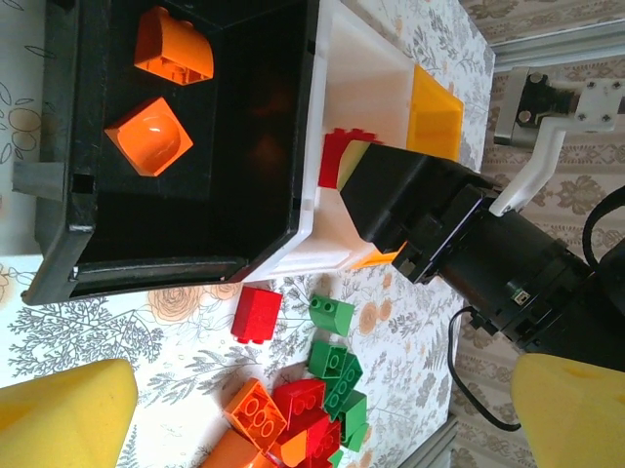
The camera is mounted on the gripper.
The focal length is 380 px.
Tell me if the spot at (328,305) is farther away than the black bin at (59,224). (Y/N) Y.
